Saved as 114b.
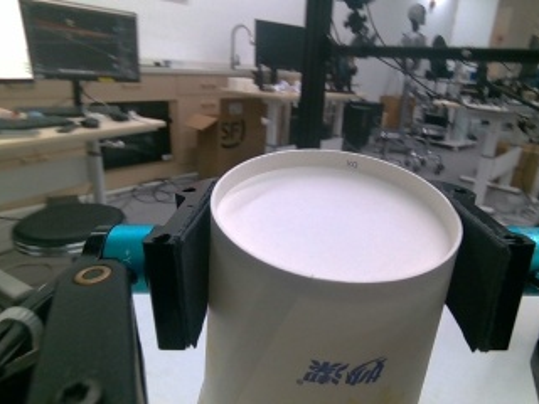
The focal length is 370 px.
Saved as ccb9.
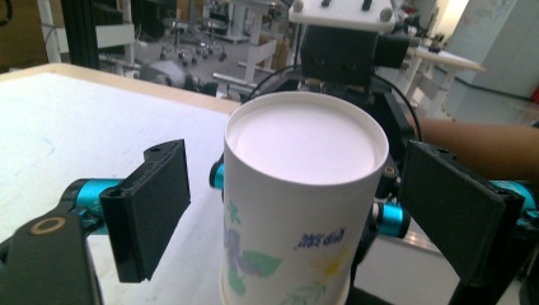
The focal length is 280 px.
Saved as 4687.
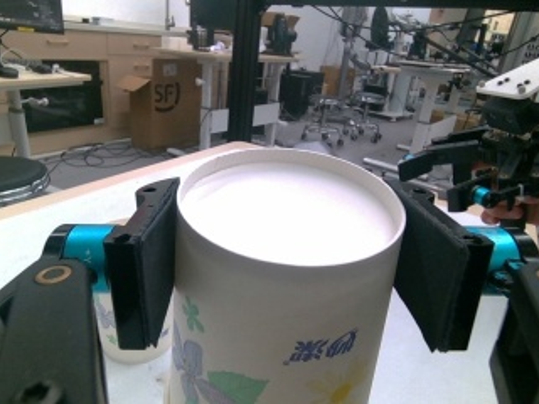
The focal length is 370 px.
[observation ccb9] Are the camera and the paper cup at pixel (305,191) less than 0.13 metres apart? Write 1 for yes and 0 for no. 1
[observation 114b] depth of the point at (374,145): 4.31 metres.
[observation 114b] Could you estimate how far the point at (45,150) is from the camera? 1.95 metres.
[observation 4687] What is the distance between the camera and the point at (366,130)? 3.99 metres.
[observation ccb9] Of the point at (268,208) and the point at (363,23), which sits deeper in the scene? The point at (363,23).
